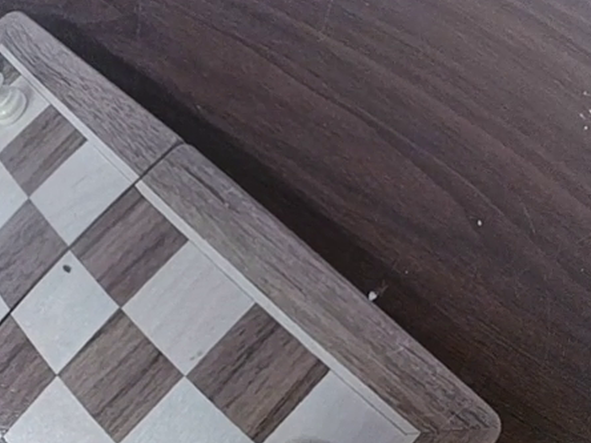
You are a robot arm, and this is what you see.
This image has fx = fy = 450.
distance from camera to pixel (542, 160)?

7.2 in

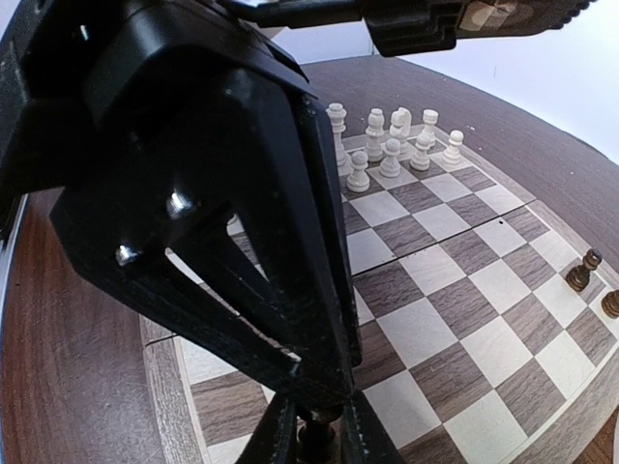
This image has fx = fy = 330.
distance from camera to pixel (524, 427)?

4.1 in

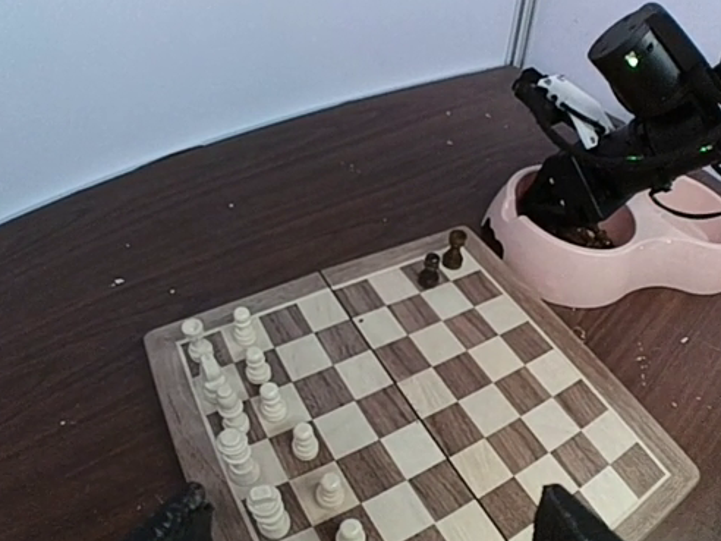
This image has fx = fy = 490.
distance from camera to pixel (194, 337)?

11.8 in

